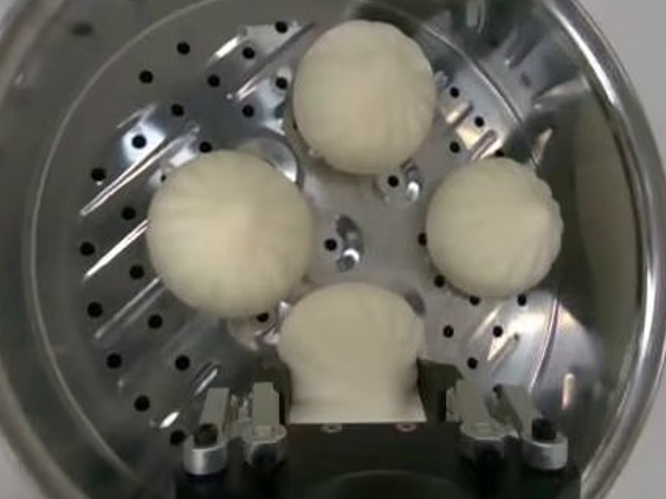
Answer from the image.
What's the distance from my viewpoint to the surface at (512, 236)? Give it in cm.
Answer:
approximately 23.8 centimeters
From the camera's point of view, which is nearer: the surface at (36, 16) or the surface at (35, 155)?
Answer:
the surface at (36, 16)
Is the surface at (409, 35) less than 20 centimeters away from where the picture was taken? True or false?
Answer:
false
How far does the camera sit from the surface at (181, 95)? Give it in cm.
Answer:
approximately 26.0 centimeters
